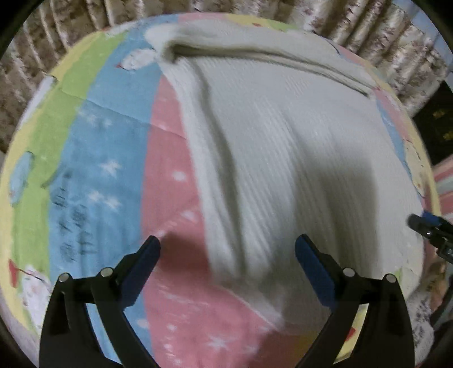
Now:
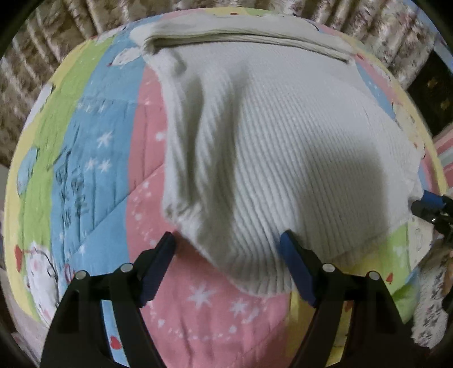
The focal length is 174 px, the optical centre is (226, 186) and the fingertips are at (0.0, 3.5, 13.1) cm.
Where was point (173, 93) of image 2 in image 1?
[197, 121]
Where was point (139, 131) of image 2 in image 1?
[153, 165]
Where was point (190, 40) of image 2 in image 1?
[212, 52]
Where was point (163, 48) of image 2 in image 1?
[182, 58]
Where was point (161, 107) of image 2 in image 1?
[181, 138]
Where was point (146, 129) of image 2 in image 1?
[162, 164]
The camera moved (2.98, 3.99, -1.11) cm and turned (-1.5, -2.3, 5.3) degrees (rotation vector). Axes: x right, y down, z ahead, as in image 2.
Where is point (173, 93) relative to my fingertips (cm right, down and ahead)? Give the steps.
In image 1: (197, 121)
Lens distortion: too large to triangulate
Depth by eye: about 15.0 cm
Right of the camera: about -5.3 cm
Down from the camera: about -9.3 cm
Offset = (right, down, depth) - fingertips = (-5.3, -9.3, 15.0) - (0.0, 3.5, 13.1) = (-5.3, -12.8, 1.9) cm
Between the fingers? no
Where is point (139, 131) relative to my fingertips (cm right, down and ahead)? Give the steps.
In image 1: (153, 165)
Lens distortion: too large to triangulate
Depth by eye: about 15.7 cm
Right of the camera: about -9.0 cm
Down from the camera: about -5.7 cm
Offset = (right, down, depth) - fingertips = (-9.0, -5.7, 15.7) - (0.0, 3.5, 13.1) = (-9.0, -9.2, 2.6) cm
Between the fingers? no
